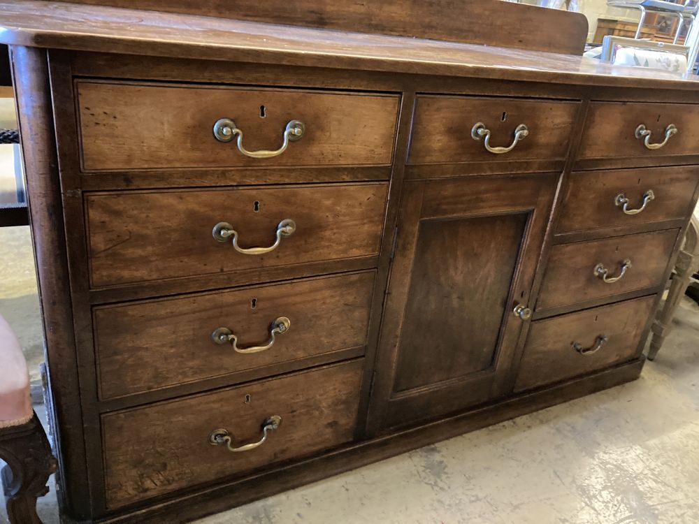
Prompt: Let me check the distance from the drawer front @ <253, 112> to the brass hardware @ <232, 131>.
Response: 4.5 centimeters.

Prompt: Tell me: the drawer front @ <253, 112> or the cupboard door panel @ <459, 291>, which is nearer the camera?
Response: The drawer front.

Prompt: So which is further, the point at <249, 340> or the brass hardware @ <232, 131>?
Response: The point at <249, 340>.

